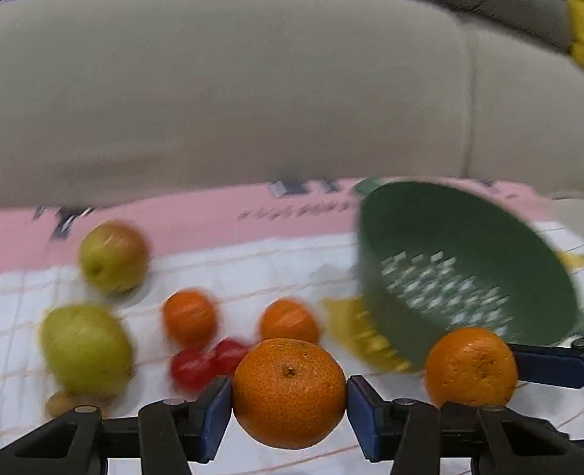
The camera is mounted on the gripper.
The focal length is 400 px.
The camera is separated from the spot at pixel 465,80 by 0.55 meters.
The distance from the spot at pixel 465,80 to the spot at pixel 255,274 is 0.45 meters.
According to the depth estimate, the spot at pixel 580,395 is 0.27 meters from the camera.
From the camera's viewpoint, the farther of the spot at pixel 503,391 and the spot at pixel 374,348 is the spot at pixel 374,348.
